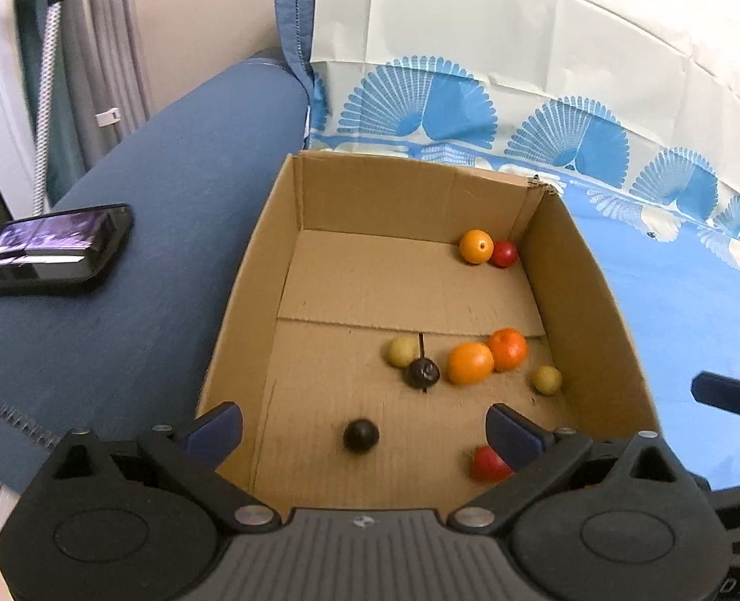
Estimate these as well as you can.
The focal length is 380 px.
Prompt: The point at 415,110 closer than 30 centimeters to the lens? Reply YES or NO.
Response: NO

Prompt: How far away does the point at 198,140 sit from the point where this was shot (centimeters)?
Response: approximately 33.5 centimeters

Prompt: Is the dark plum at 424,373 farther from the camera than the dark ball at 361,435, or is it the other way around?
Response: the dark plum

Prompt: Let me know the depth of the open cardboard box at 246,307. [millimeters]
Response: approximately 253 millimeters

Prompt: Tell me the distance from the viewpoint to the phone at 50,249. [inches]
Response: approximately 7.3 inches

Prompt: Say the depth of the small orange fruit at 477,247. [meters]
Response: approximately 0.397 meters

